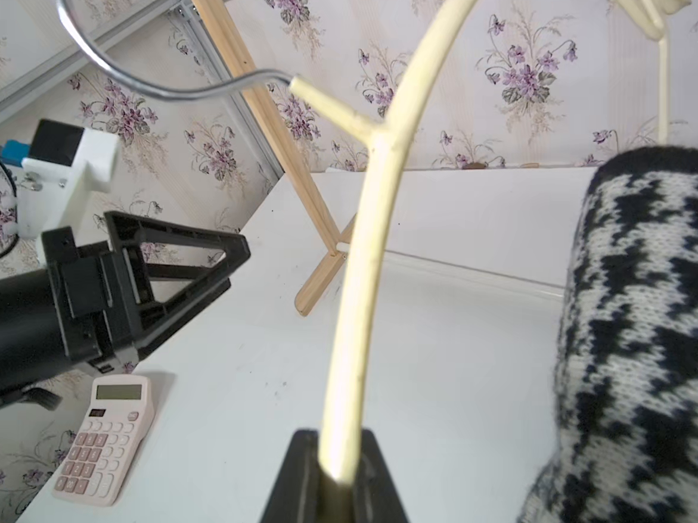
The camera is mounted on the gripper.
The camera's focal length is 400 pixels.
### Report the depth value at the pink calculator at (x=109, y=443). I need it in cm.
About 54.1cm

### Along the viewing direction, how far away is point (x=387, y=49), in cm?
About 60.9cm

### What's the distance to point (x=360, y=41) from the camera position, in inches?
About 24.5in

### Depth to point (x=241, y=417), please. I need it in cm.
About 51.6cm

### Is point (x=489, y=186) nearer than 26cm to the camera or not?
No

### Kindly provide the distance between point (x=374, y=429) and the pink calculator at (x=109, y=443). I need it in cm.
About 36.7cm

